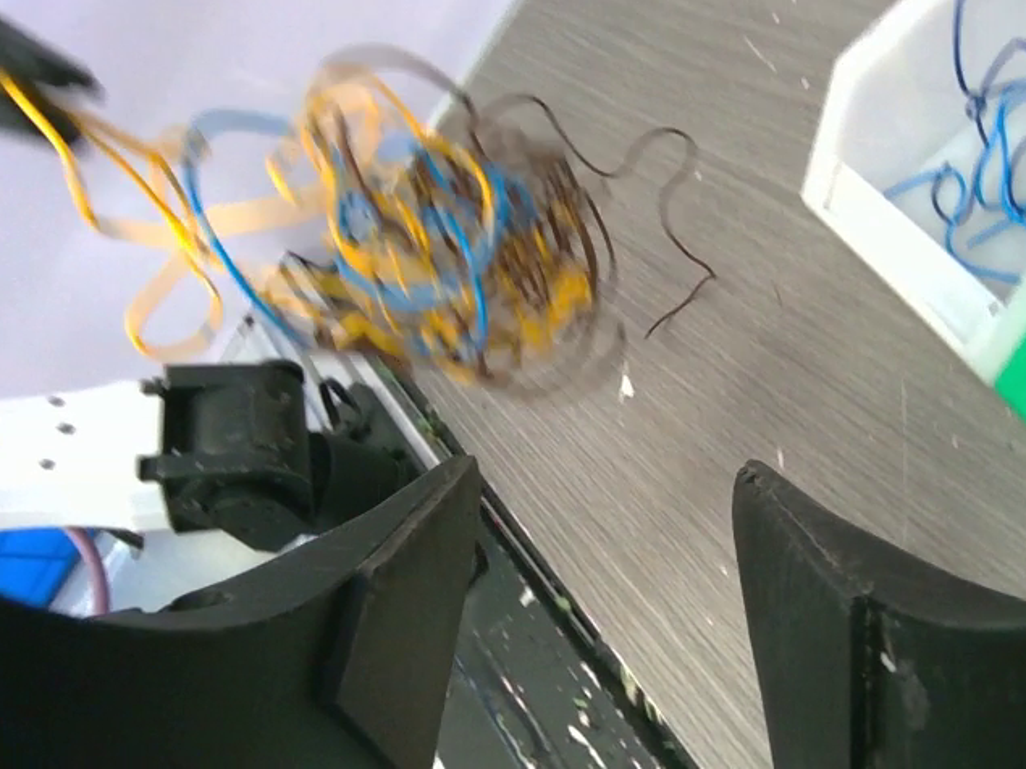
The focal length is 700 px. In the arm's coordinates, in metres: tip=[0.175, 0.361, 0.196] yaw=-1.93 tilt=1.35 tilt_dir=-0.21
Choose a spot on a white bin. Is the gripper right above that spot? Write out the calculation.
White bin: pixel (897, 130)
Spot straight below the gripper: (854, 584)
Offset right in the image ≈ 0.058 m
Offset up in the image ≈ 0.177 m
Image right, in the arm's axes = (cos(yaw), sin(yaw)) = (cos(-1.93), sin(-1.93)) = (-0.352, -0.936)
Image up, in the arm's axes = (-sin(yaw), cos(yaw)) = (0.936, -0.352)
Move = offset right × image right + offset up × image up = 0.058 × (-0.352, -0.936) + 0.177 × (0.936, -0.352) = (0.145, -0.117) m
Target = tip + move = (0.175, 0.361) + (0.145, -0.117) = (0.320, 0.244) m
Length of the move = √(0.145² + (-0.117)²) = 0.186 m
Lined up (within 0.02 m)? 0.186 ≥ 0.02, so no
